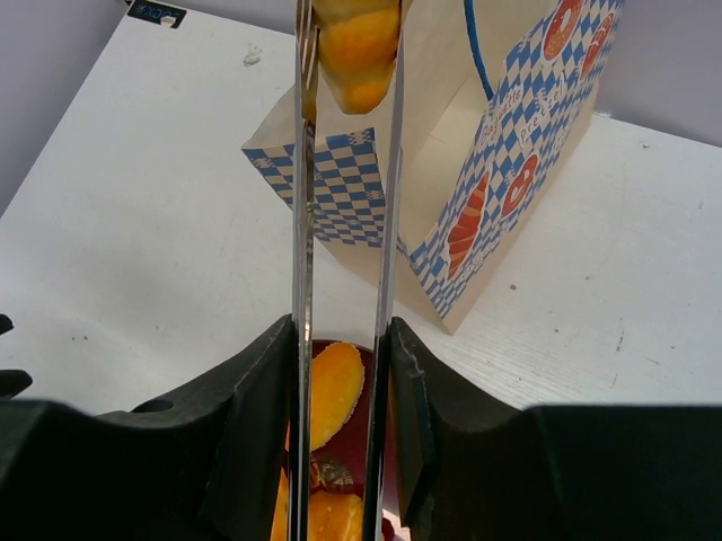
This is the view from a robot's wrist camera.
Operator: How far do I need to slide sideways to line up with the paper bag near (496,169), in cm? Positive means left.
Robot: -9.1
Operator: What's the along-axis gap between the gripper tips and the paper bag near (496,169), in cm?
Robot: 14.7
